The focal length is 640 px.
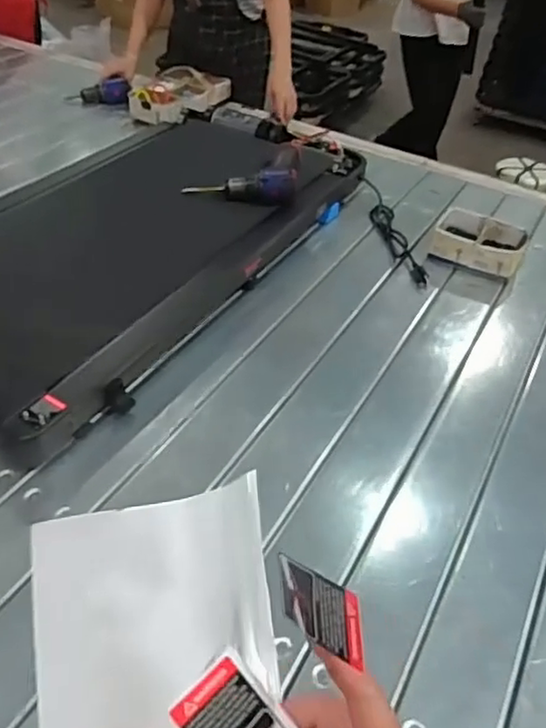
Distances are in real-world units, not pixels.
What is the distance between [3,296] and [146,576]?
95.0 centimetres

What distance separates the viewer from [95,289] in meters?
1.190

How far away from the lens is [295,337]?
1.099 metres

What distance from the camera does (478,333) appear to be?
47.28 inches

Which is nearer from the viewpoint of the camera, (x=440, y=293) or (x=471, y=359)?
(x=471, y=359)

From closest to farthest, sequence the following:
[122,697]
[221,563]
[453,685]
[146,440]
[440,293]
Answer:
[122,697], [221,563], [453,685], [146,440], [440,293]

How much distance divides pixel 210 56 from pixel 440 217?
3.232 feet

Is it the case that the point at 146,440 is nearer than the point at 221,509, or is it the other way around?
the point at 221,509

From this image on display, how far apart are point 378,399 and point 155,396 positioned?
0.335 metres

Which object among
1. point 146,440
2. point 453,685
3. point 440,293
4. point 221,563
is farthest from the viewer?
point 440,293

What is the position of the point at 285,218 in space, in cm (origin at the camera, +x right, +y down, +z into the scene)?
(2.6, -29.1, 125.5)

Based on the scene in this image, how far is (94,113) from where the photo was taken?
1875mm

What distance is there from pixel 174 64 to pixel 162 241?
3.397 feet

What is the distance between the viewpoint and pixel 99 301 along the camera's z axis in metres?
1.182

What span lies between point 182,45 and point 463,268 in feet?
4.073

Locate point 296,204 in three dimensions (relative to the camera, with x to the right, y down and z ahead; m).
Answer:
(0.049, -0.323, 1.272)

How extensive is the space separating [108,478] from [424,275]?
0.743 meters

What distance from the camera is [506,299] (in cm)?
127.2

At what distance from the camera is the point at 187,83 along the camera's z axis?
1.888 metres

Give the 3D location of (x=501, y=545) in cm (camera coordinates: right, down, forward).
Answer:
(28.8, 22.7, 81.4)

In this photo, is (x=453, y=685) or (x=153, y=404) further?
(x=153, y=404)

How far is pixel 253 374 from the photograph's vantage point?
40.28 inches

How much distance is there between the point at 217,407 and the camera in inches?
37.38
